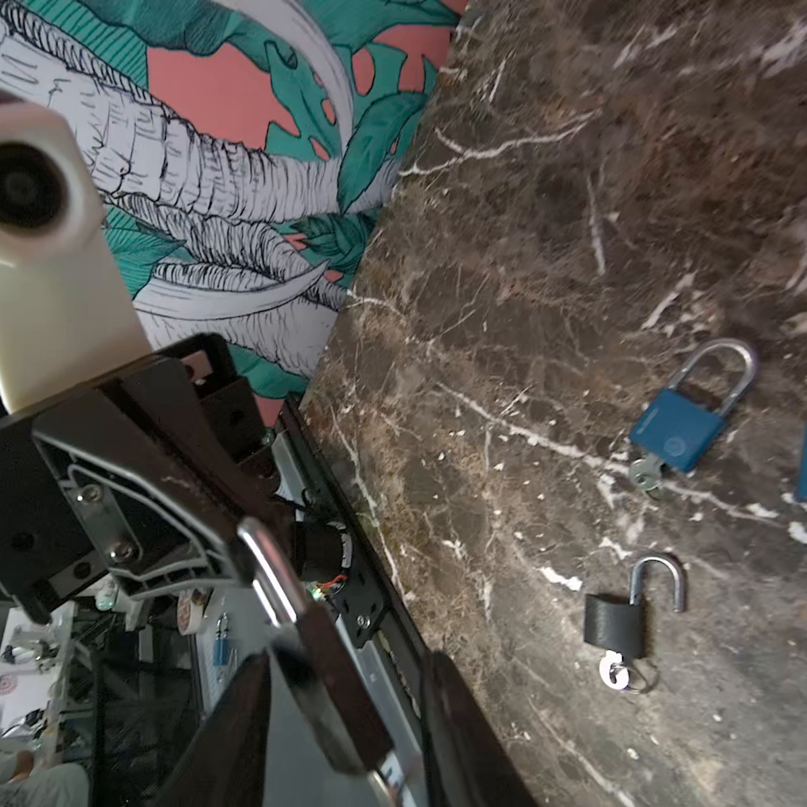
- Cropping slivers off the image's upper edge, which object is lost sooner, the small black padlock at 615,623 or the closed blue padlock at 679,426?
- The closed blue padlock.
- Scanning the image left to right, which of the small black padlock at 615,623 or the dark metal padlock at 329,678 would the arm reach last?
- The small black padlock.
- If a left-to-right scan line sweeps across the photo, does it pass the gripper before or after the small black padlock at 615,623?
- Before.
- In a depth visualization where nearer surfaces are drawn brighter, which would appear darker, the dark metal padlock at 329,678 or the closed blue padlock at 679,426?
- The closed blue padlock.
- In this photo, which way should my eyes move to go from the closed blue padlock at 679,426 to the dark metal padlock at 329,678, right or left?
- Left.
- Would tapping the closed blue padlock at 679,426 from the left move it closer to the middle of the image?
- No.
